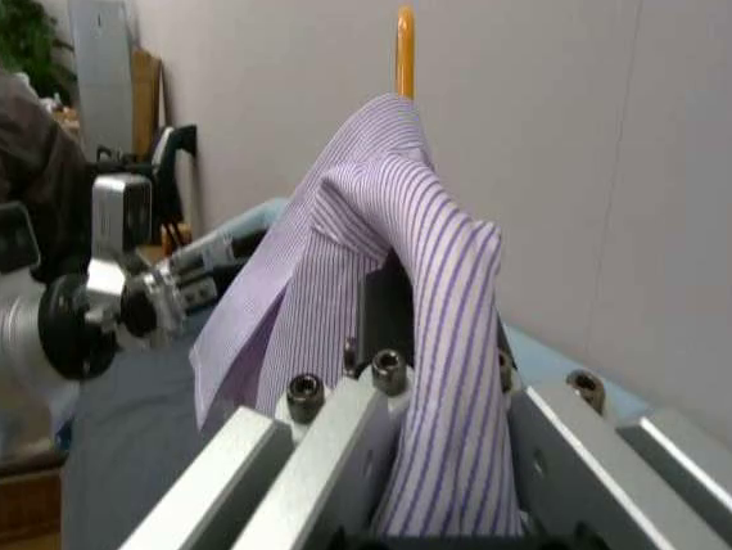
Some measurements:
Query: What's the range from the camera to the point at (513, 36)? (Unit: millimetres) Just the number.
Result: 708
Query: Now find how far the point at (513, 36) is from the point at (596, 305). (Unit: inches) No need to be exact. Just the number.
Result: 14
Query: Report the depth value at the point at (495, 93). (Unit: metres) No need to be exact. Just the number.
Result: 0.75
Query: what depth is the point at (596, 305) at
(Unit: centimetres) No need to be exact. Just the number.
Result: 66
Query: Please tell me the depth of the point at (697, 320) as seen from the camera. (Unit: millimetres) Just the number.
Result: 547
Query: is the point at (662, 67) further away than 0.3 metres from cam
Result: yes
